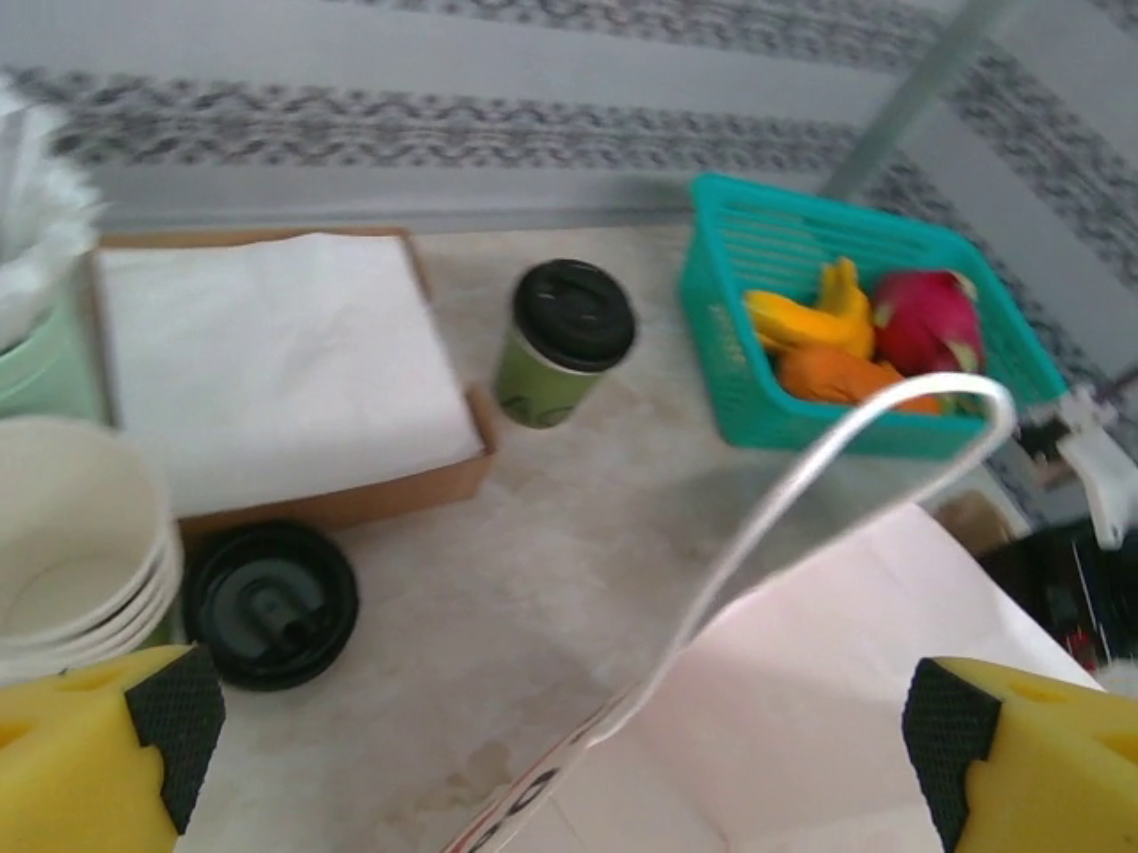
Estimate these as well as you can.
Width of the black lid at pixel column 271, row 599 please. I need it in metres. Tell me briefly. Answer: Looks like 0.086 m.
